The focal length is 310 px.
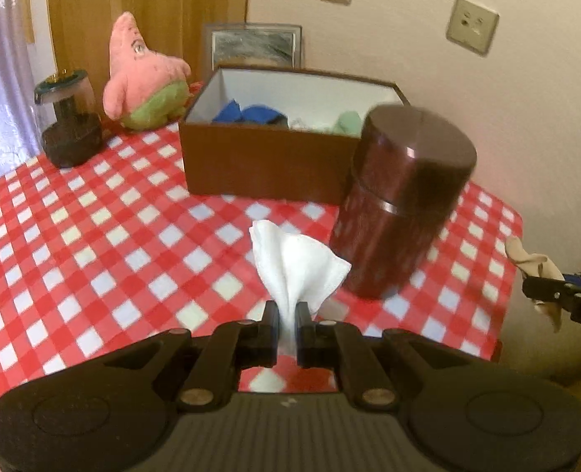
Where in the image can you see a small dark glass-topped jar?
[68,127]

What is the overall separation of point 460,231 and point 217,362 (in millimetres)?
466

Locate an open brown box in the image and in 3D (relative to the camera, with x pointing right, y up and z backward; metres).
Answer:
[264, 164], at (-0.033, 0.091, -0.389)

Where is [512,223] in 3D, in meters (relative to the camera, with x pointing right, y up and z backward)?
(0.414, 0.023, -0.472)

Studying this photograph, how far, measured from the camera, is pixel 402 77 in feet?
1.756

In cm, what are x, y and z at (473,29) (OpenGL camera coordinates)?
(32.0, 35.8, -37.9)

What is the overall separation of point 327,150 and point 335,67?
0.375 metres

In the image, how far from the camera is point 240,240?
38.6 cm

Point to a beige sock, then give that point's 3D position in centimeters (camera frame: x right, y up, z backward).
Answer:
(536, 262), at (21.2, -2.4, -20.4)

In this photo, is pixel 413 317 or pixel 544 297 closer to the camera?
pixel 544 297

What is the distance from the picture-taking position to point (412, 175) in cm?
22.0

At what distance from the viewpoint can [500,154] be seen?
1.562ft

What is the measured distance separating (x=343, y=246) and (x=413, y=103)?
0.410 m

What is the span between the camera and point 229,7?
2.029 ft

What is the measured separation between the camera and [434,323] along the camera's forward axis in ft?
1.083

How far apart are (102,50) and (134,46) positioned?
80mm

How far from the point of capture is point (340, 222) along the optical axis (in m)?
0.317

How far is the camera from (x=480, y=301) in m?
0.354

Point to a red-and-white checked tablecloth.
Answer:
[68, 235]

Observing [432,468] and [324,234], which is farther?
[324,234]

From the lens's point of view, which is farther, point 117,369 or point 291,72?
point 291,72

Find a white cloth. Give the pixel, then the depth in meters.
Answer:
(297, 264), 0.161 meters

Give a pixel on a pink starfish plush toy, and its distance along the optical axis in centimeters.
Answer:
(144, 78), 45.7 centimeters
